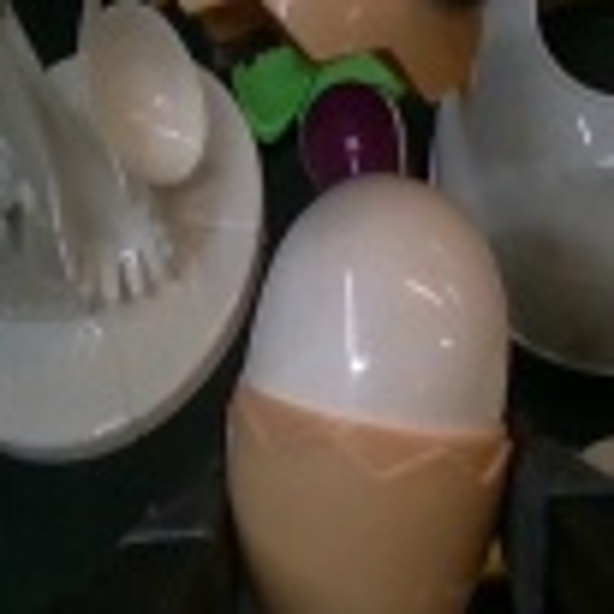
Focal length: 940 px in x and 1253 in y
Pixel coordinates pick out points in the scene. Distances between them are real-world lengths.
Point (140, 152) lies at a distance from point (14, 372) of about 3.0 in.
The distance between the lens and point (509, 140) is 11.5 in.
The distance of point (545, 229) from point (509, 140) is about 0.9 in.
